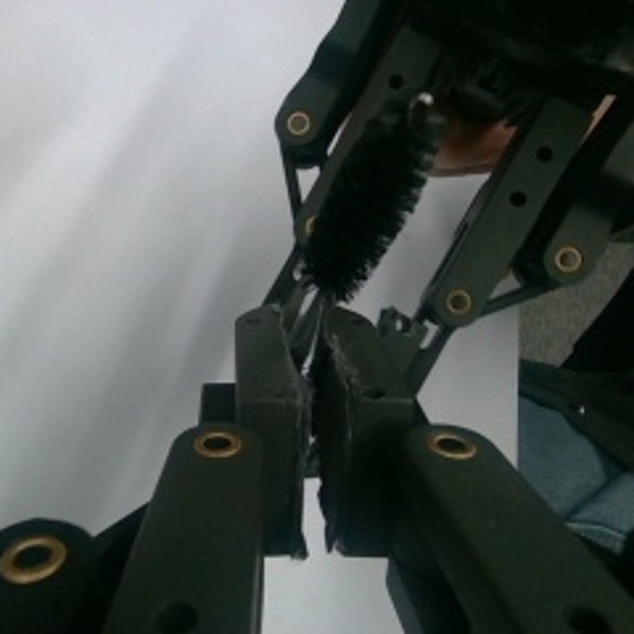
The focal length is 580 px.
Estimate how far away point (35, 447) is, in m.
0.220
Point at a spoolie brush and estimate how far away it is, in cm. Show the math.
Pixel: (371, 202)
Edges: (336, 174), (409, 210)
Apparent span = √((409 − 336)² + (210 − 174)²) = 81 px
True span ≈ 1.3 cm
Depth = focal length × true span ÷ apparent span = 580 × 1.3 ÷ 81 = 9.3 cm
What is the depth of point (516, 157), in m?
0.116
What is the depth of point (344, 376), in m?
0.086
